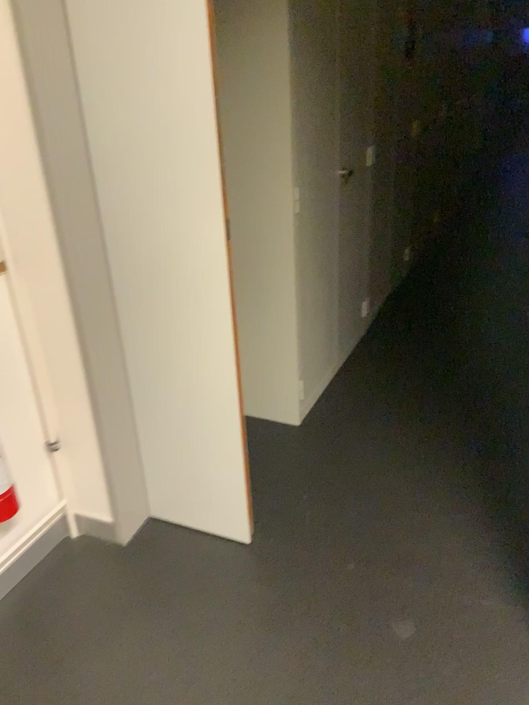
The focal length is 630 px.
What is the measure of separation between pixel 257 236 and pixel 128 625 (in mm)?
1396

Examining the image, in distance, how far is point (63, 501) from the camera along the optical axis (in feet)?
6.87

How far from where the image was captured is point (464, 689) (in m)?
1.57

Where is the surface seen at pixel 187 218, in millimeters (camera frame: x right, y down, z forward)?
(-202, -349, 1630)

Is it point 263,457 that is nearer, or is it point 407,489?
point 407,489

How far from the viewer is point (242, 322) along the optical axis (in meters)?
2.58

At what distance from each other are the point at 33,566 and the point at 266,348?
1.17 m

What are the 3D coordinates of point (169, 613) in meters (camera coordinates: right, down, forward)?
(-0.27, 0.75, 1.82)

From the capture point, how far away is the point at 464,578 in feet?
6.16

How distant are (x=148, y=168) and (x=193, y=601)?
4.05 ft

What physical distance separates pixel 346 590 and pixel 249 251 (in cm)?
126

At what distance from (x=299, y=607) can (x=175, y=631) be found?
1.17 feet

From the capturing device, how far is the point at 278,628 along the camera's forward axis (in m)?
1.75

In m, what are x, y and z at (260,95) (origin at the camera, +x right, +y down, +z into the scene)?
(-0.01, -0.88, 2.13)

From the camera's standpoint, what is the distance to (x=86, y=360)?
1.81 m

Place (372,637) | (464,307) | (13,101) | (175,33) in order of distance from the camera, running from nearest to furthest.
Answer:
(175,33)
(13,101)
(372,637)
(464,307)

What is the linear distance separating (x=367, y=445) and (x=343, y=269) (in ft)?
2.96

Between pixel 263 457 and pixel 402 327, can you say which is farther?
pixel 402 327

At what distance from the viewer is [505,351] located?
3.19 metres

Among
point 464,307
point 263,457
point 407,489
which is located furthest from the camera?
point 464,307

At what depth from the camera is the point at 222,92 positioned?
219 cm

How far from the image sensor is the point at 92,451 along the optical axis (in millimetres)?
1966

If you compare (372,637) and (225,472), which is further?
(225,472)
